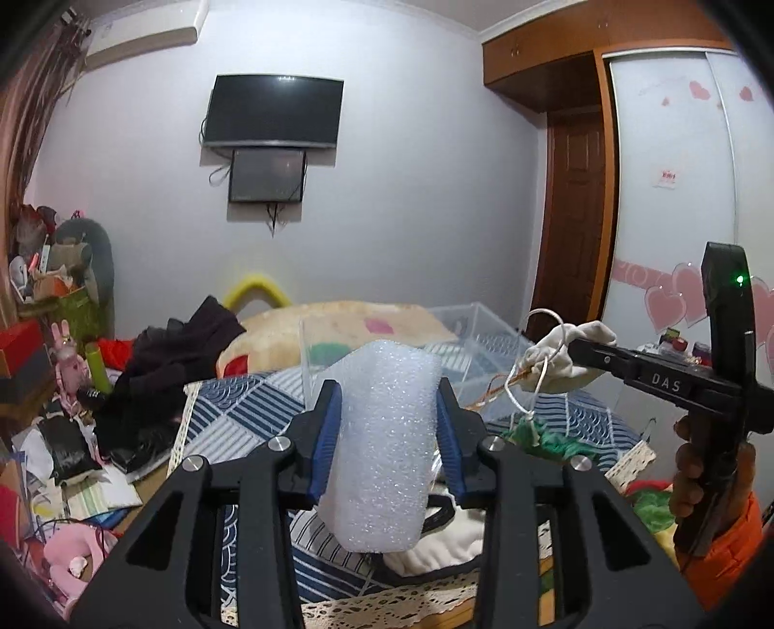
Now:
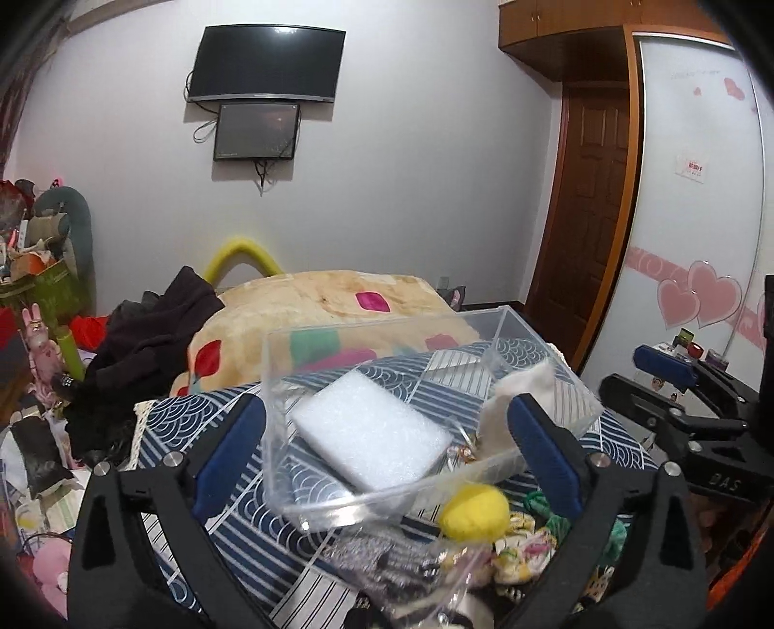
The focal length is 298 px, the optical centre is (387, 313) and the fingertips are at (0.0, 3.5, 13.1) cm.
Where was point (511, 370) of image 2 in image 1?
[488, 355]
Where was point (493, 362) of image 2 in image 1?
[473, 349]
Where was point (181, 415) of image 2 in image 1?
[229, 386]
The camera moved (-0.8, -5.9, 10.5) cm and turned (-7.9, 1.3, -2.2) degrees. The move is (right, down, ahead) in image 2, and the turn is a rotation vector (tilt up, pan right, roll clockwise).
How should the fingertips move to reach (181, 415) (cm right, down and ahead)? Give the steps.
Same point in image 1: (229, 386)
Lens distortion: too large to triangulate
Estimated depth ≈ 22.2 cm
Right of the camera ≈ -19.7 cm
Down from the camera ≈ 9.8 cm
Offset = (right, down, depth) - fingertips = (-19.7, 9.8, 22.2) - (0.0, 3.5, 13.1) = (-19.7, 6.3, 9.1) cm
Would the fingertips close on that exact spot? no
